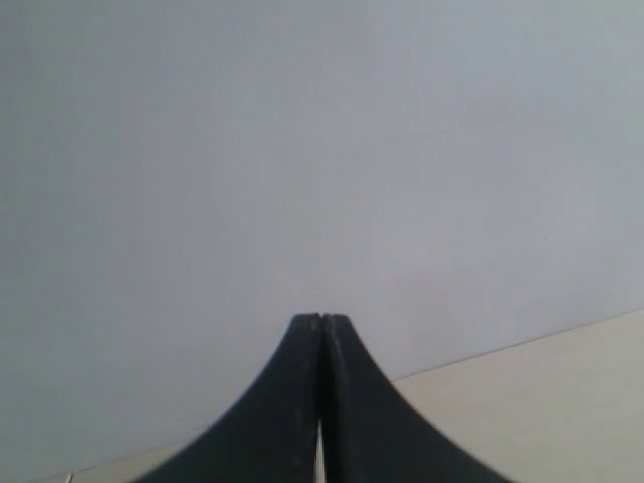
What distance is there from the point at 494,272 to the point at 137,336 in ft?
1.665

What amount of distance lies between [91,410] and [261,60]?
0.529 meters

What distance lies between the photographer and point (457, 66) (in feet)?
1.981

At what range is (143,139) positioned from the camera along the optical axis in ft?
1.896

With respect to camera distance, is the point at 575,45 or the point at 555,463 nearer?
the point at 555,463

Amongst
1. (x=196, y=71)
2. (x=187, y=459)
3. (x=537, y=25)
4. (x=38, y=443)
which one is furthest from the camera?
(x=38, y=443)

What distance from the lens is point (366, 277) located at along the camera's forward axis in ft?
2.268

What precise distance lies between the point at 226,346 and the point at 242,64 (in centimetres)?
37.9

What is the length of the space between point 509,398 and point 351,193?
355 millimetres

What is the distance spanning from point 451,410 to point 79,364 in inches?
19.93

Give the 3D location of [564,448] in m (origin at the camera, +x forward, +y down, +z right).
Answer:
(0.591, 0.271, 0.288)

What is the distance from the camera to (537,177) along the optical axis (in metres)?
0.675

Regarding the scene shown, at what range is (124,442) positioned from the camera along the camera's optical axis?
2.383ft

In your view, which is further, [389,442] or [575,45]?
[575,45]

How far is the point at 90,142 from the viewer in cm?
57.0

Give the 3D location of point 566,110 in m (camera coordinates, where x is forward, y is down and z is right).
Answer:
(0.646, -0.141, 0.318)

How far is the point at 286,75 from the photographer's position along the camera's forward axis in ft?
1.890

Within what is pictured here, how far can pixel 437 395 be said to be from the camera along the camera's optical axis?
716 millimetres

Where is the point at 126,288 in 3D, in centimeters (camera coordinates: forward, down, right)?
(64.0, 8.9, -24.9)

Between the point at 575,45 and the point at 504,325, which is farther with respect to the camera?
the point at 504,325

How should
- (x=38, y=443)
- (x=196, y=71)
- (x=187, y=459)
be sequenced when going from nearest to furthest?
(x=187, y=459) → (x=196, y=71) → (x=38, y=443)

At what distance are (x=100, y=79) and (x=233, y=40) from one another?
6.00 inches

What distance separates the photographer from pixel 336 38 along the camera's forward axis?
0.570 metres
